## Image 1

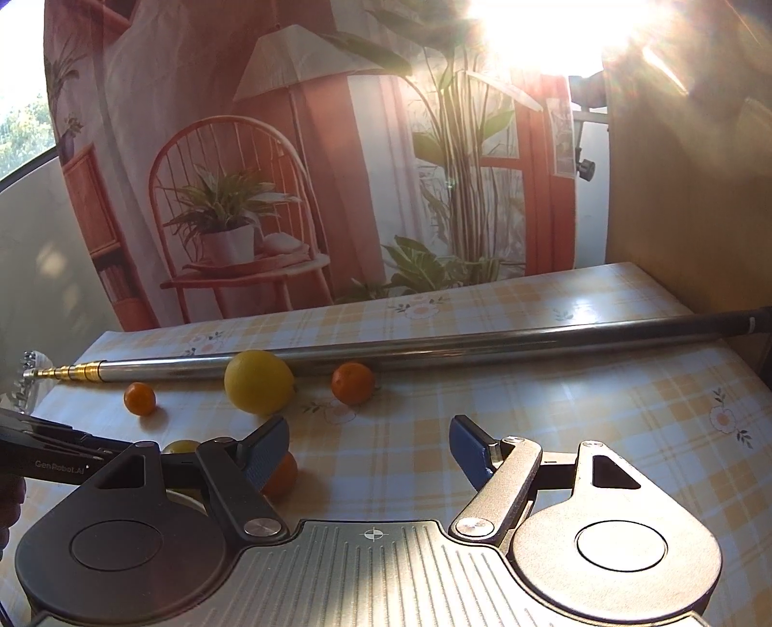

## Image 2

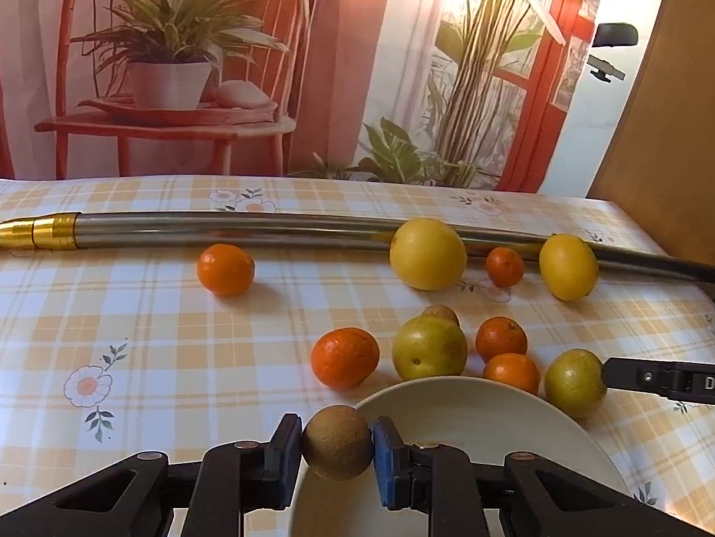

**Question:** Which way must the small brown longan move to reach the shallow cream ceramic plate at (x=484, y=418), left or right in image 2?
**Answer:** right

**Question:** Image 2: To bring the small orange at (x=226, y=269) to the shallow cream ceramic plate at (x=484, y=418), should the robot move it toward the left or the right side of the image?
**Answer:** right

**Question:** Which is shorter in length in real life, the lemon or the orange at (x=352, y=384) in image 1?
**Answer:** orange

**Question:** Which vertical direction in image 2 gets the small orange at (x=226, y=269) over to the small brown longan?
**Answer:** down

